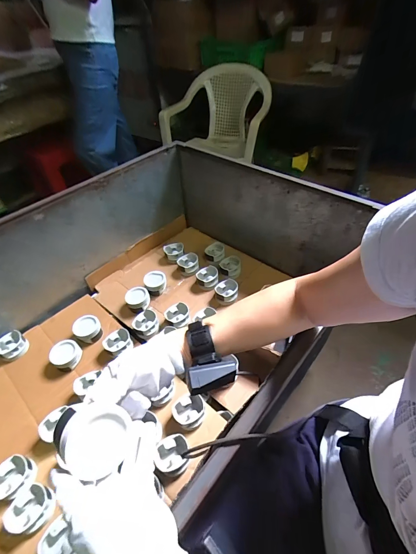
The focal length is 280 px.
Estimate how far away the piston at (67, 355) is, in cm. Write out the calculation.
Opposite edges: (48, 355), (82, 355)
Physical size: about 9.6 cm
Size in pixels = 82 - 48 = 34 px
Distance from the camera = focal length * physical size / size in pixels = 280 * 9.6 / 34 = 79.1 cm
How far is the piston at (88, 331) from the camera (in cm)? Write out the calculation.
Opposite edges: (71, 329), (102, 329)
Physical size: about 9.2 cm
Size in pixels = 102 - 71 = 31 px
Distance from the camera = focal length * physical size / size in pixels = 280 * 9.2 / 31 = 83.1 cm
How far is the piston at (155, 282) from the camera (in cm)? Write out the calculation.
Opposite edges: (143, 282), (166, 282)
Physical size: about 8.1 cm
Size in pixels = 166 - 143 = 23 px
Distance from the camera = focal length * physical size / size in pixels = 280 * 8.1 / 23 = 98.6 cm
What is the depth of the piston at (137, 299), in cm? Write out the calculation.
Opposite edges: (137, 286), (137, 312)
Physical size: about 8.6 cm
Size in pixels = 312 - 286 = 26 px
Distance from the camera = focal length * physical size / size in pixels = 280 * 8.6 / 26 = 92.6 cm
